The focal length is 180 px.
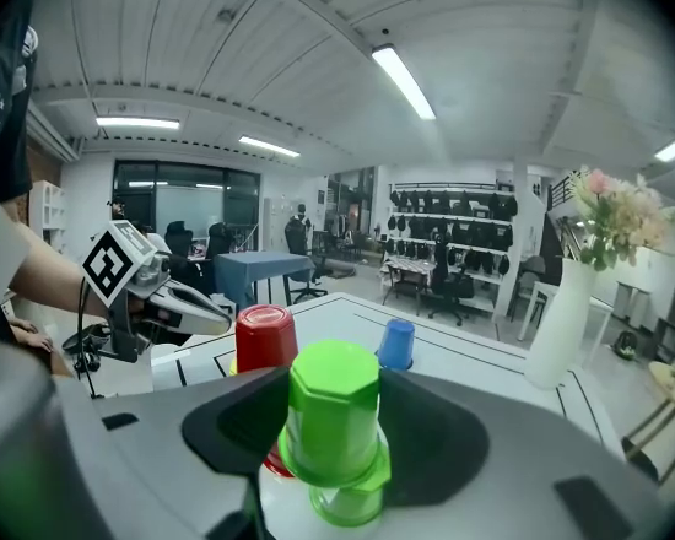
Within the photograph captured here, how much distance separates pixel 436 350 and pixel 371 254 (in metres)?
4.498

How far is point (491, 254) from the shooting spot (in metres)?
2.264

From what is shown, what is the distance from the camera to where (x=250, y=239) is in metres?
4.883

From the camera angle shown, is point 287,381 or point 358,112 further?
point 358,112

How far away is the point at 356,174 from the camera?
487.7cm

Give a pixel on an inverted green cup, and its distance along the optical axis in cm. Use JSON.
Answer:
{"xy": [334, 411], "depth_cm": 7.3}

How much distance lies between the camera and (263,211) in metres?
4.841

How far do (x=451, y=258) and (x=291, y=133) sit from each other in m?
3.491

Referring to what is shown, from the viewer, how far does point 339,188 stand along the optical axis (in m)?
5.246

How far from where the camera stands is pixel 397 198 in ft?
9.990

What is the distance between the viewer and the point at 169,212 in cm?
331.4

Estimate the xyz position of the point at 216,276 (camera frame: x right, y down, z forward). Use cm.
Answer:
(-125.6, 5.9, 171.7)

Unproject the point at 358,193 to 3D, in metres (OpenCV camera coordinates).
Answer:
(0.592, -2.116, 4.904)

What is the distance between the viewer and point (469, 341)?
38.3 centimetres

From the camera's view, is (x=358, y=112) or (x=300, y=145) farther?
(x=300, y=145)

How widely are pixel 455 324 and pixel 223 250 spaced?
3026 mm

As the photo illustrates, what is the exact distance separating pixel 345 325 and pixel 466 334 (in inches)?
12.88

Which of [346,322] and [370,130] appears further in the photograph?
[370,130]
